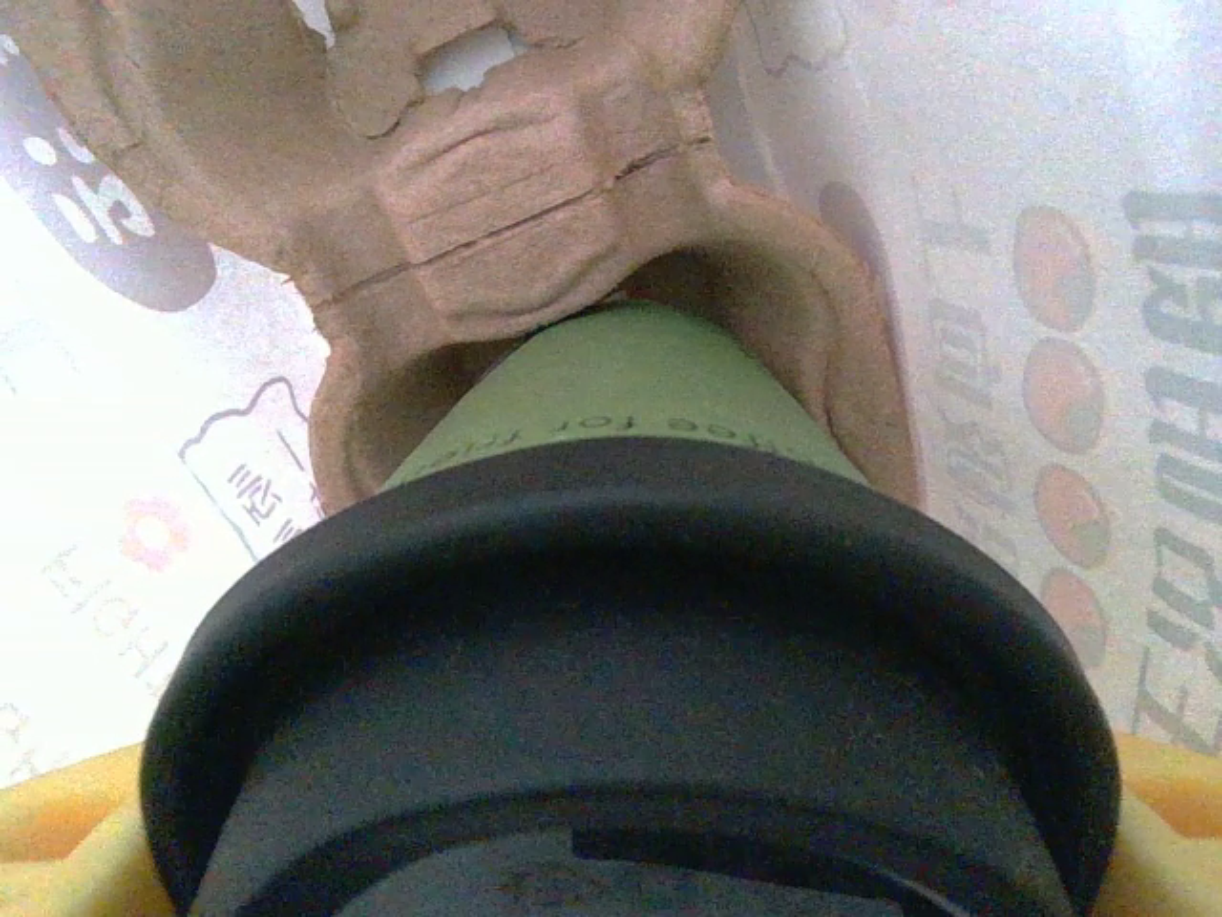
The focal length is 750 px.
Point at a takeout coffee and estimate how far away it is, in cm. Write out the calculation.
Pixel: (631, 461)
Opposite edges: (215, 607), (1043, 609)
Span in the image = √((1043 − 215)² + (609 − 607)²) = 828 px
Real span ≈ 6.5 cm
Depth = focal length × real span / span in the image = 750 × 6.5 / 828 = 5.9 cm
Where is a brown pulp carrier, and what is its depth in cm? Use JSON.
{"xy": [518, 191], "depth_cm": 11.9}
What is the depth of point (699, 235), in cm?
12.2
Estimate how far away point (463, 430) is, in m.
0.079
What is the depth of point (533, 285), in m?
0.124
